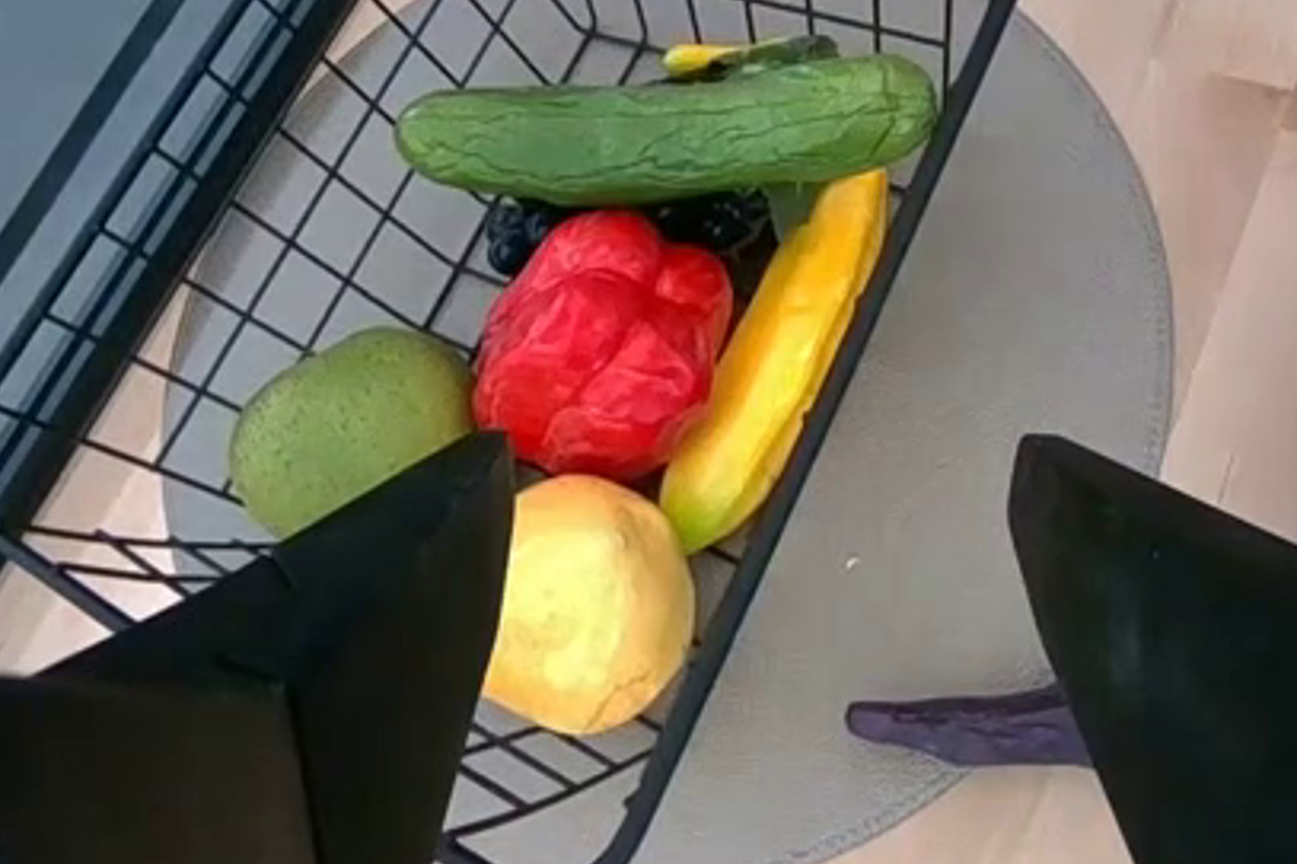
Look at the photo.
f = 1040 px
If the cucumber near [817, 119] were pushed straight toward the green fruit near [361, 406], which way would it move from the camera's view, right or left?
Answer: left
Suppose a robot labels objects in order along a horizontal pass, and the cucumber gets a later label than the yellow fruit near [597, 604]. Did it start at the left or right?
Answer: left
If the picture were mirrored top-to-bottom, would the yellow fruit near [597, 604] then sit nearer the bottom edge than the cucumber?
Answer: no
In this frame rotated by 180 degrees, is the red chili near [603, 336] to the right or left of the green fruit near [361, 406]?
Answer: left
